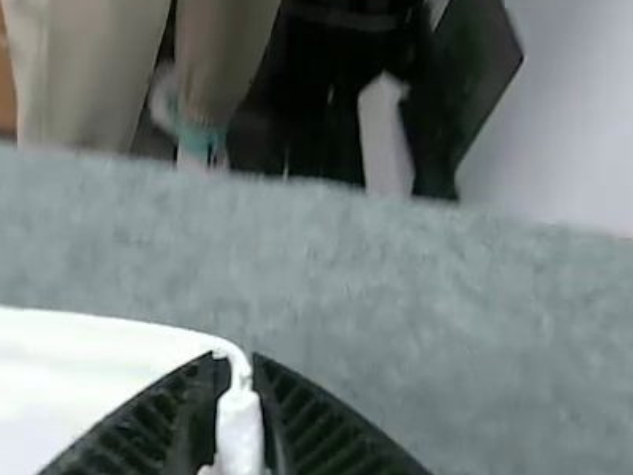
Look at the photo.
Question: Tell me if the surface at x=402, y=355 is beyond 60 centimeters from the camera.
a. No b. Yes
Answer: a

